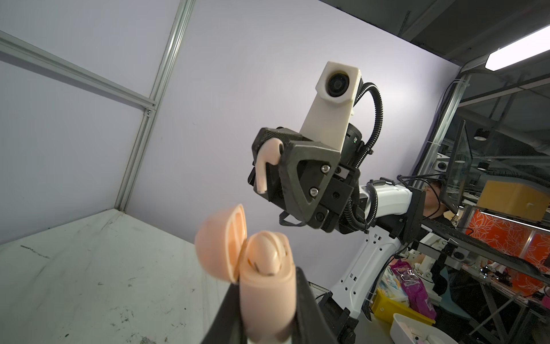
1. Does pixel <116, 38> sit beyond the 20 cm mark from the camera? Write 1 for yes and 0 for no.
1
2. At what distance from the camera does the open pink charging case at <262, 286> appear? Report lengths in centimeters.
6.8
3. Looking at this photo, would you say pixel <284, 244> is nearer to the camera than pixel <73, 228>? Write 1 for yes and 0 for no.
1
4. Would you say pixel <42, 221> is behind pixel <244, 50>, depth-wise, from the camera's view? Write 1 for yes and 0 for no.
0
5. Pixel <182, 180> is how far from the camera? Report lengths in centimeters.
77.0
